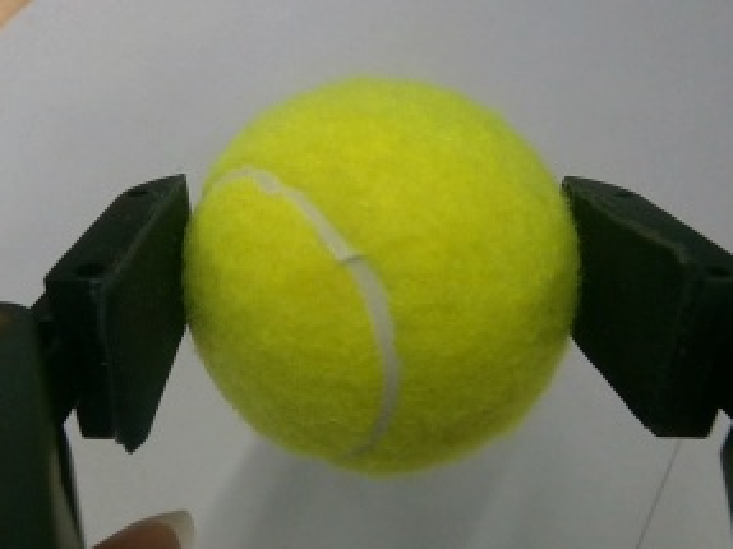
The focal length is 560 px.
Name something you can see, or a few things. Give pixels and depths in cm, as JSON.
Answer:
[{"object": "ball", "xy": [384, 274], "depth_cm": 8.0}]

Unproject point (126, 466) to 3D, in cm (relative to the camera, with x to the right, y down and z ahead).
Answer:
(-7.3, 5.8, 16.6)

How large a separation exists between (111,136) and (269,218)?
15.7cm

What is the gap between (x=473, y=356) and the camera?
0.278 feet

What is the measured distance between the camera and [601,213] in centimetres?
9.8

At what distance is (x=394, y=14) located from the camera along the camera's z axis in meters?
0.235

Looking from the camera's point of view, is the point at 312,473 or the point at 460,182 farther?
the point at 312,473

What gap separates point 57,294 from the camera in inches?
2.87

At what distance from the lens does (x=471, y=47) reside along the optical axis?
0.231 metres

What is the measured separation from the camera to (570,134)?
21.8cm

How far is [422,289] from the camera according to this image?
8.1cm

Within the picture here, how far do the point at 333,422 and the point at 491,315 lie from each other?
30 mm

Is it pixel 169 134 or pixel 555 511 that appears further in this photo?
pixel 169 134

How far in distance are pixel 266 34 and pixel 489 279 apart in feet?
0.613

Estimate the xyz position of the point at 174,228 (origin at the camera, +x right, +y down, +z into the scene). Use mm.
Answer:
(-35, -8, 98)

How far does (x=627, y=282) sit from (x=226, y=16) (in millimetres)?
206

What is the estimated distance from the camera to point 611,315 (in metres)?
0.097

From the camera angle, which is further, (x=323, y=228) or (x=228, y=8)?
(x=228, y=8)
